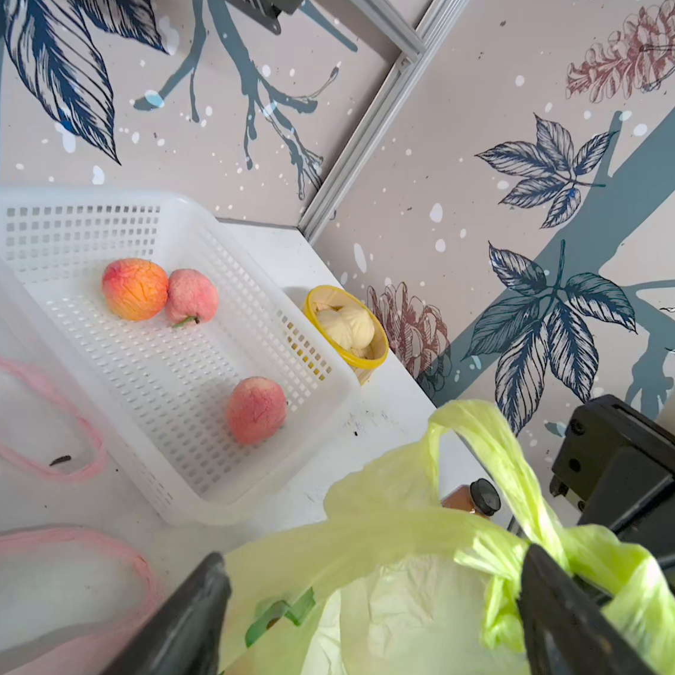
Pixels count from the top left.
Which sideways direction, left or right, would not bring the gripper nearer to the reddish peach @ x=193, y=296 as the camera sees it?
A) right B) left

A

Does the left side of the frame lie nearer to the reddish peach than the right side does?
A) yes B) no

A

